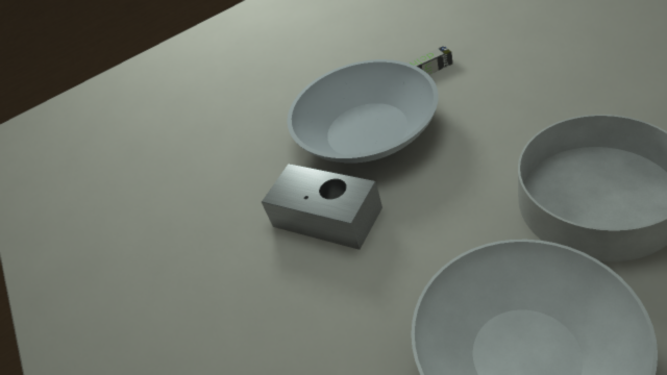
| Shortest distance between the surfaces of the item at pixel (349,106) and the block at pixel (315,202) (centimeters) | 1.5 cm |
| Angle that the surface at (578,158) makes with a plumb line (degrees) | 90 deg |
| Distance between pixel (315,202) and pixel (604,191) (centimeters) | 25.3 cm |
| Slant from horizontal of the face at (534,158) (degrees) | 89 deg |
